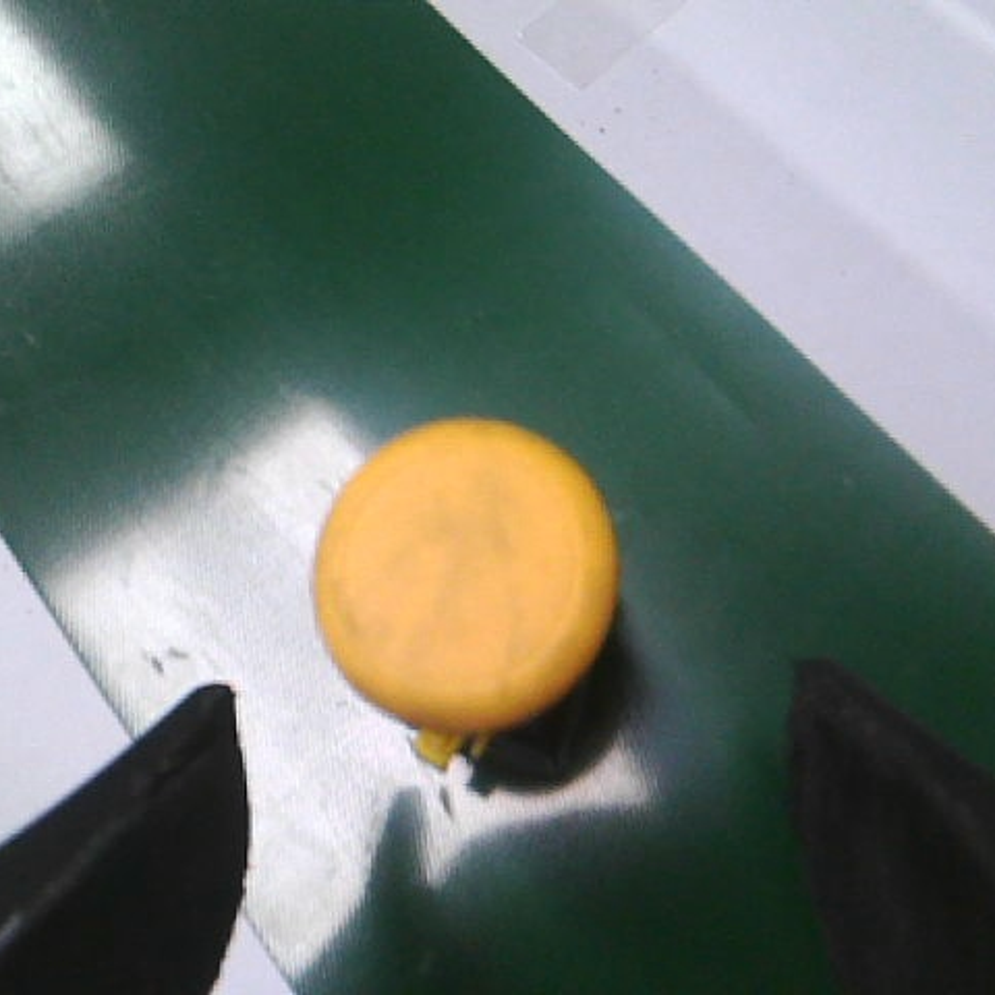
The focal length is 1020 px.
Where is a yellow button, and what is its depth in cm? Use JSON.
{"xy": [467, 550], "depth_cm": 11.9}
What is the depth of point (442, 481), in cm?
12.2
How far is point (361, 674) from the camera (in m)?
0.116
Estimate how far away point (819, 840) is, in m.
0.105
